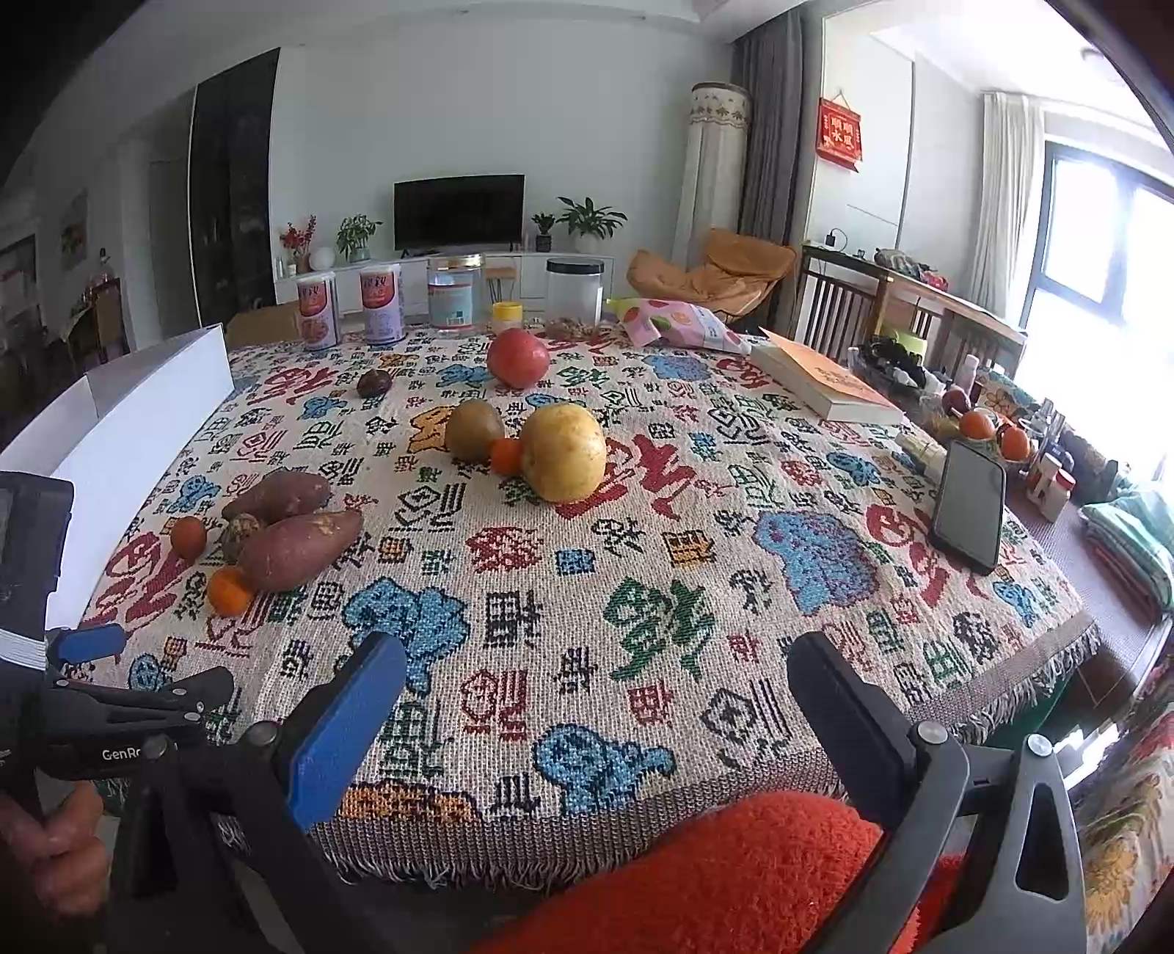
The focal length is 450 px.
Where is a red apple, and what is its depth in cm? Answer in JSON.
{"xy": [518, 358], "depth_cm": 43.7}
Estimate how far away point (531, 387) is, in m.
0.475
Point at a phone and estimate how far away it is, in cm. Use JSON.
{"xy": [968, 514], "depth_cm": 30.7}
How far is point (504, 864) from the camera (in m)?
0.133
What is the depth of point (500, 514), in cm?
30.0
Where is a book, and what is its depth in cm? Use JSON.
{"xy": [826, 382], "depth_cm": 48.7}
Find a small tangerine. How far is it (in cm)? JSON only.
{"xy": [507, 456], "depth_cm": 32.9}
